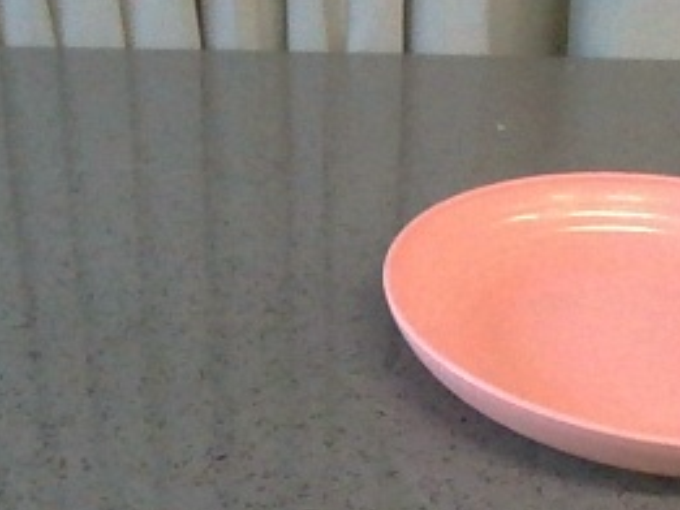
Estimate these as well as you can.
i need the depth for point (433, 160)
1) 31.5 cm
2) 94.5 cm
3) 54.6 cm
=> 3) 54.6 cm
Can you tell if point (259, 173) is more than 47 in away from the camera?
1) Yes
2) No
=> 2) No
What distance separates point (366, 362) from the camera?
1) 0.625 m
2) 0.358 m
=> 2) 0.358 m
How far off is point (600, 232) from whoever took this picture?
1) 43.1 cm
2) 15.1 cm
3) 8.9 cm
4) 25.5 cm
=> 1) 43.1 cm
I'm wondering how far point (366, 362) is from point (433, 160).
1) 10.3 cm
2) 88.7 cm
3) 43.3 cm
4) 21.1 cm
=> 4) 21.1 cm
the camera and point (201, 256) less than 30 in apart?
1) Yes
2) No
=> 1) Yes
